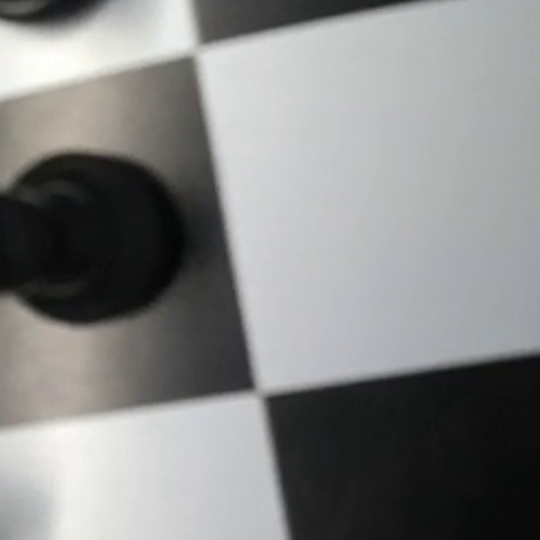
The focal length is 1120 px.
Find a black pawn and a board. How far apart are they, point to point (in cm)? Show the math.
Black pawn: pixel (82, 238), depth: about 9.4 cm
Board: pixel (497, 525), depth: about 10.0 cm
Difference across the image: about 4.4 cm
Depth difference = 10.0 - 9.4 = 0.6 cm
Straight-line distance = sqrt(difference across the image^2 + depth difference^2) = sqrt(4.4^2 + 0.6^2) = 4.4 cm
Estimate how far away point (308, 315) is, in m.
0.100
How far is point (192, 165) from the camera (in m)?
0.100
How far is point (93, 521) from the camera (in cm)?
10.8
